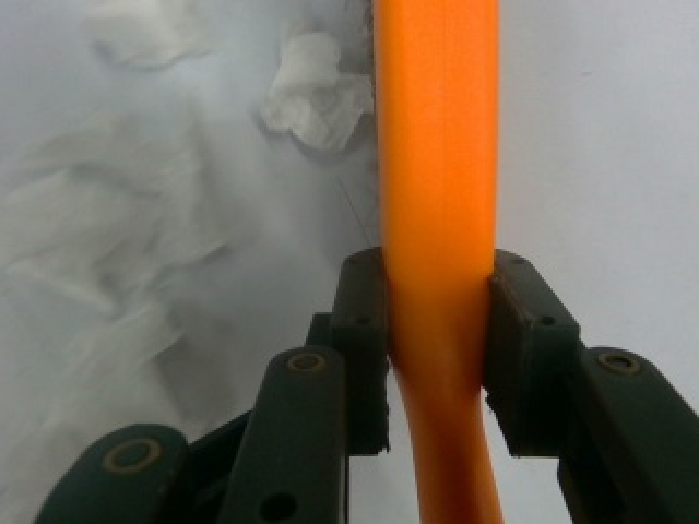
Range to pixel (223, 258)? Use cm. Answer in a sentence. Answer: The range from the camera to pixel (223, 258) is 15.3 cm.
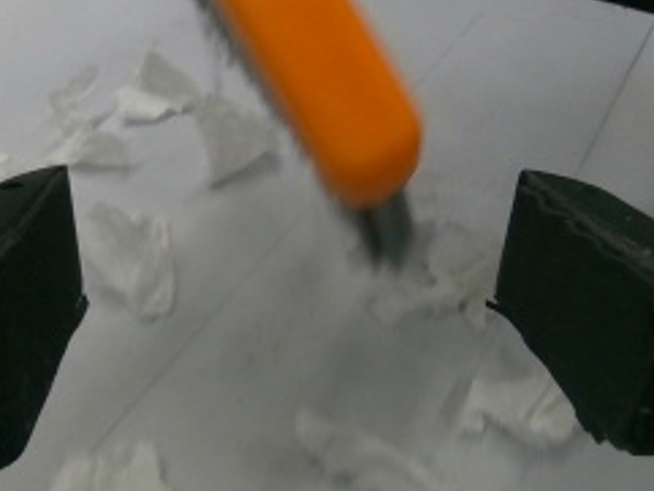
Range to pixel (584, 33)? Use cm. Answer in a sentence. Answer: The range from the camera to pixel (584, 33) is 38.6 cm.
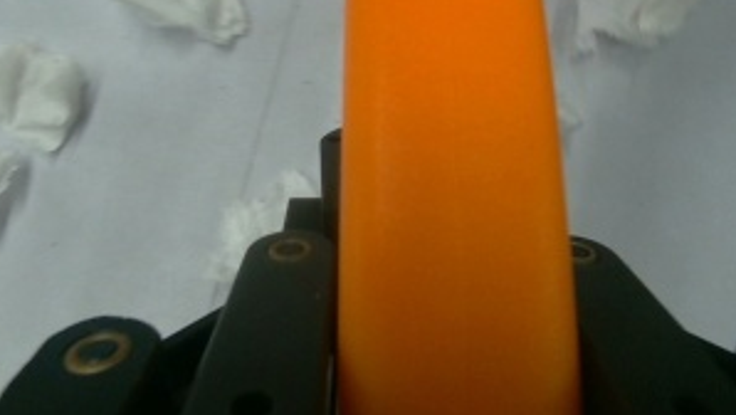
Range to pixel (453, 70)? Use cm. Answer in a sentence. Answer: The range from the camera to pixel (453, 70) is 7.4 cm.
